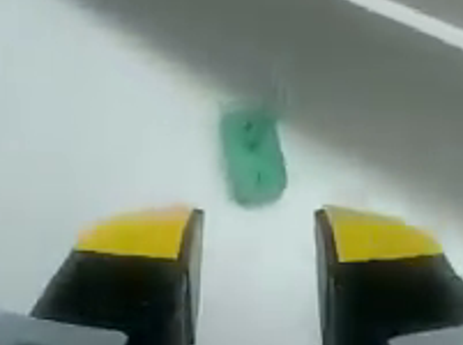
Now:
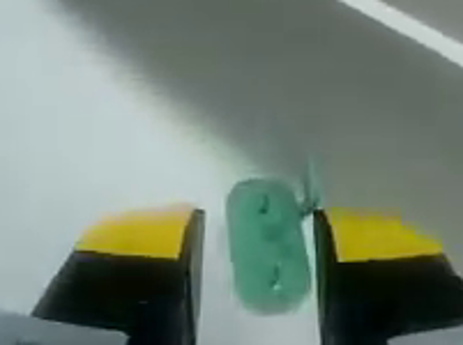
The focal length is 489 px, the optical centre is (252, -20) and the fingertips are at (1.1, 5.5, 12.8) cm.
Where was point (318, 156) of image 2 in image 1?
[312, 126]
